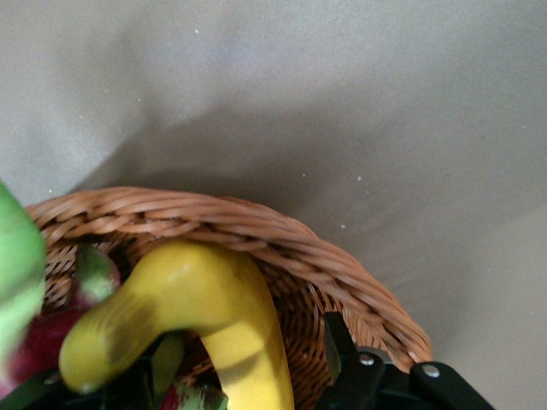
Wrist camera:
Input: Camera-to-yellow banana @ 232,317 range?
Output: Roughly 13.7 cm.
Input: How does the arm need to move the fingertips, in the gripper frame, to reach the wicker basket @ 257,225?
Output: Right by 0.4 cm; up by 5.8 cm; back by 4.2 cm.
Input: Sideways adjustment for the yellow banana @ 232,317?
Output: Left by 0.7 cm.
